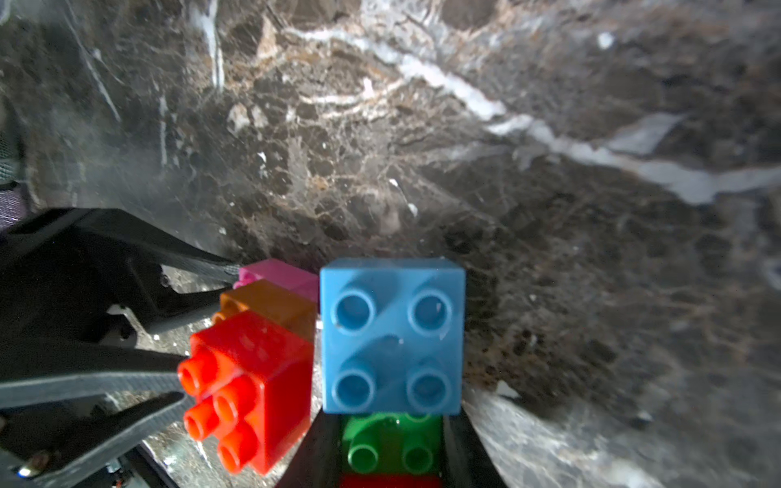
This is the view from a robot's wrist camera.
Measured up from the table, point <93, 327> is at 5.5 cm.
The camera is 9.7 cm above the table.
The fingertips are 2.5 cm off the table.
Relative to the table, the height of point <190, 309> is 2.3 cm.
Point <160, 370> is 6.0 cm above the table.
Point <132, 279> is 4.0 cm above the table.
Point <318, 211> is 0.0 cm above the table.
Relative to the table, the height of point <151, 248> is 3.6 cm.
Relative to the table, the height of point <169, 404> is 5.7 cm.
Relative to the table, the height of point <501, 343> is 0.0 cm.
